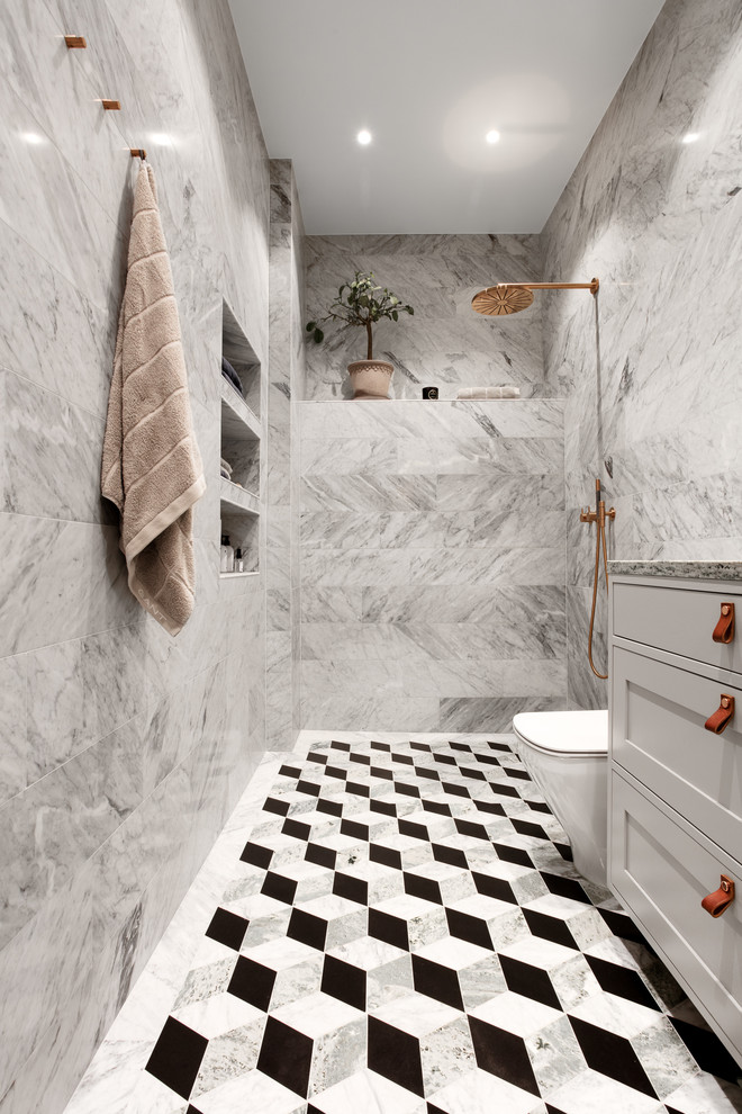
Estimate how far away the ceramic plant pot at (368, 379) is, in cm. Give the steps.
Edges: (347, 372), (393, 372)
Physical size: about 26.3 cm
Apparent size = 393 - 347 = 46 px
Focal length: about 550 px
Distance = focal length * physical size / apparent size = 550 * 26.3 / 46 = 314.5 cm
